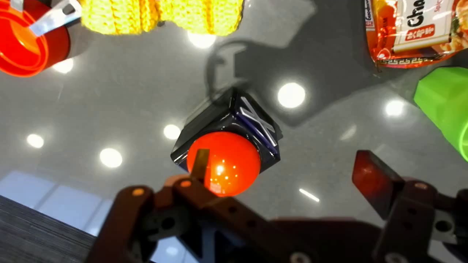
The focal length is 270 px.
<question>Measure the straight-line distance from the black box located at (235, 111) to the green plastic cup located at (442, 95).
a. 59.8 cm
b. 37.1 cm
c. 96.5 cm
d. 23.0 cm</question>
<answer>d.</answer>
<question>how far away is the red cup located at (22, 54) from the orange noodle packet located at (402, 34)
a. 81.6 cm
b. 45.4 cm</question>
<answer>b.</answer>
